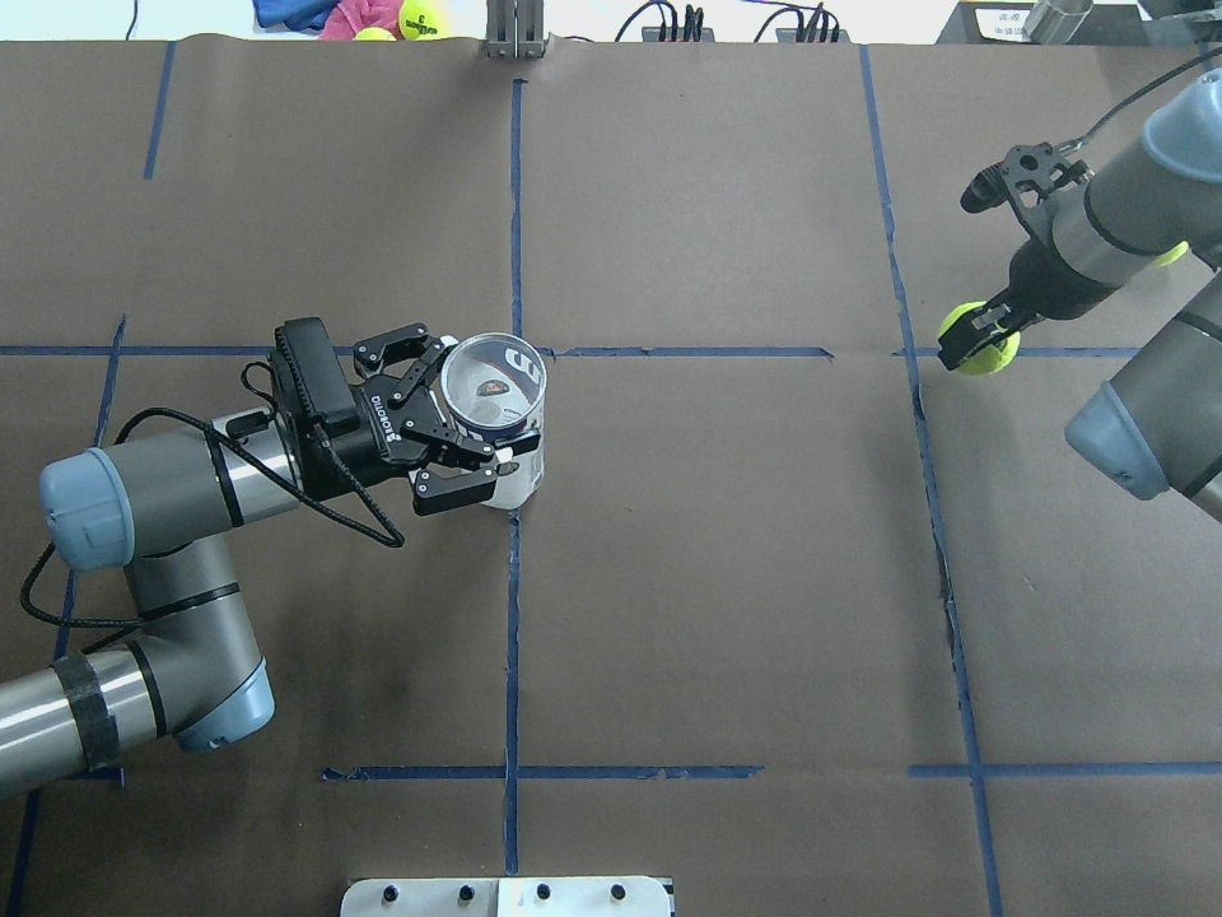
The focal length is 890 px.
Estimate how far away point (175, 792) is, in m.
0.748
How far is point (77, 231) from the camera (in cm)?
93.8
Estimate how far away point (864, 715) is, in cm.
77.7
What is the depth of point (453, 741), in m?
0.763
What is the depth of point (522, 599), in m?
0.807
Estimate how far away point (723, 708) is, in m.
0.781
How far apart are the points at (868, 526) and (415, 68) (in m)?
0.710
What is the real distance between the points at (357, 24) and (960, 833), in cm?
113.1
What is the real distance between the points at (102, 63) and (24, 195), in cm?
19.1
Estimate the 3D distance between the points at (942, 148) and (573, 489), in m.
0.572
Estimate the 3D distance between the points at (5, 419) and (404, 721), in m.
0.490
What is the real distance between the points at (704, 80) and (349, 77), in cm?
40.8
